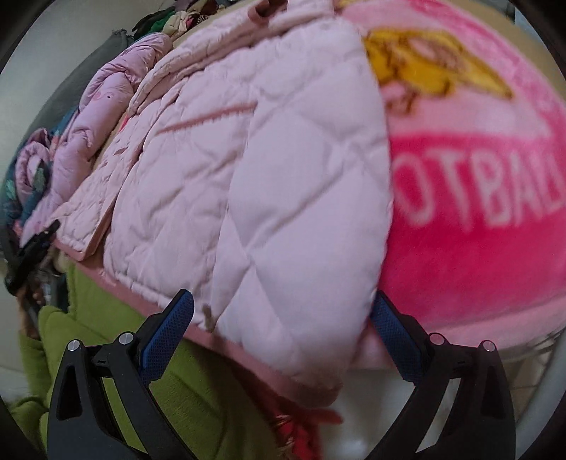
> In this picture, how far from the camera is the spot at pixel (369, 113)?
0.108 meters
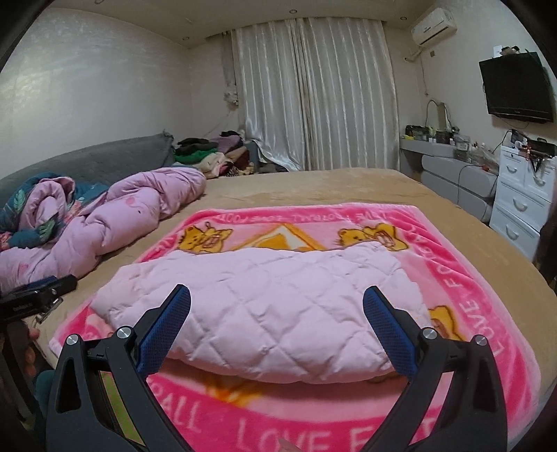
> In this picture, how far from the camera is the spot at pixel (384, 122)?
2.379 meters
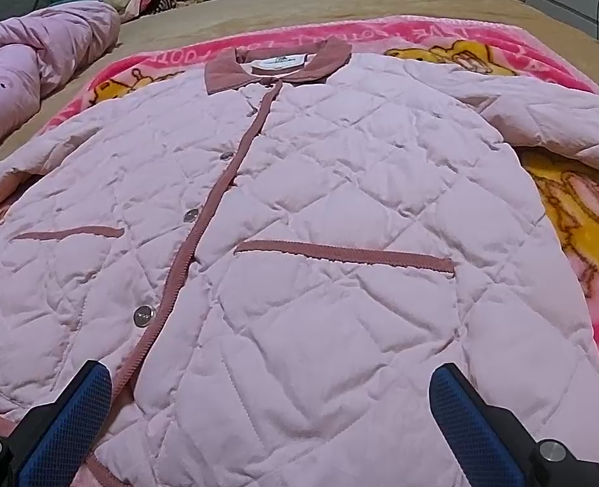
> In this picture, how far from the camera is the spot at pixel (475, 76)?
0.450 meters
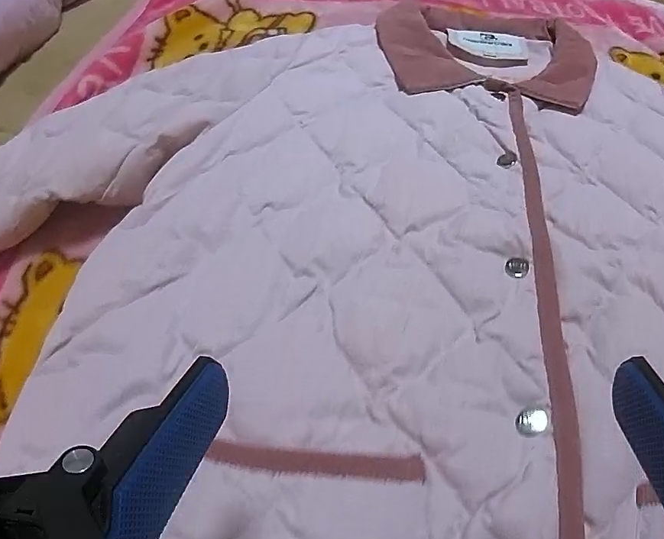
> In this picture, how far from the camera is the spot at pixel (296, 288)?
0.267 meters
